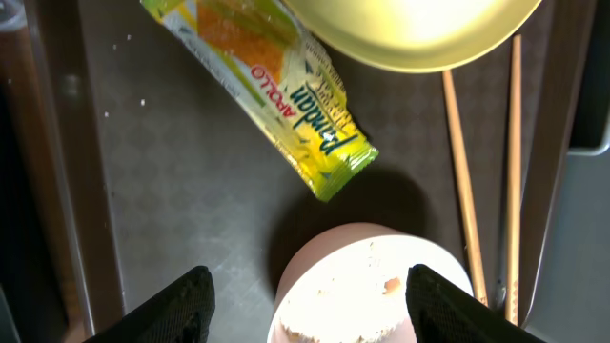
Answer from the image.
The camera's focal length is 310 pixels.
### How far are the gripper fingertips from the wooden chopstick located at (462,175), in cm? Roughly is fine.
15 cm.

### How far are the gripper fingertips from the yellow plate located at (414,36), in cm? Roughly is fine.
15 cm.

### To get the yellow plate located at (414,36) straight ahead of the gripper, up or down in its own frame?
Up.

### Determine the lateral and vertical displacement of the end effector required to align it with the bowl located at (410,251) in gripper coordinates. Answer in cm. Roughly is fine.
6 cm right and 5 cm down.

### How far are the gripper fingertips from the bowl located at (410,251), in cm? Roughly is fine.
10 cm.

